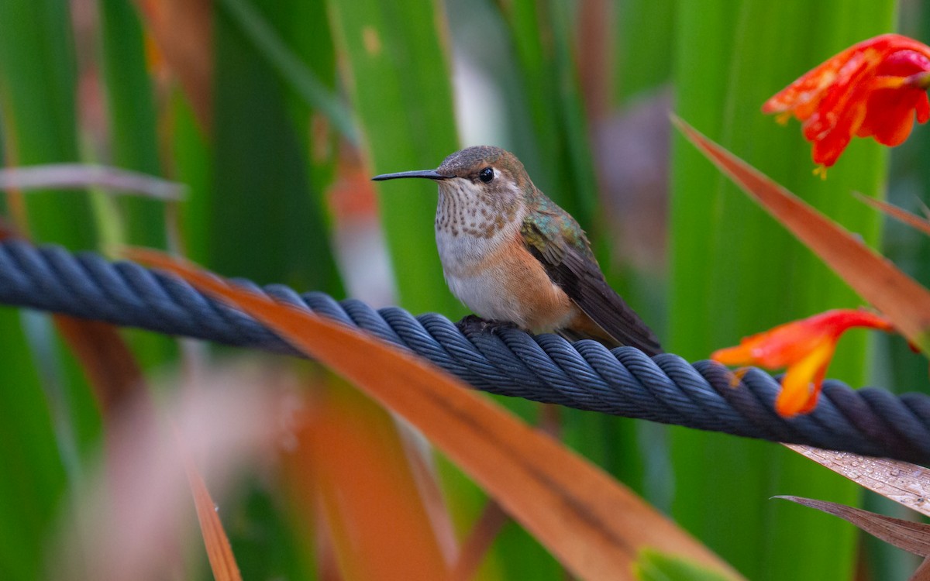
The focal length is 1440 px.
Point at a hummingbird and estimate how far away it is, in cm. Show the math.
Position in the image: (522, 252)
Opposite edges: (405, 171), (659, 352)
Span in the image = sqrt((659 - 405)^2 + (352 - 171)^2) = 312 px
Real span: about 6.0 cm
Distance from the camera = focal length * real span / span in the image = 1440 * 6.0 / 312 = 27.7 cm
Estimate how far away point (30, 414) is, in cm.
27.7
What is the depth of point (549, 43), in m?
0.282
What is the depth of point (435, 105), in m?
0.272
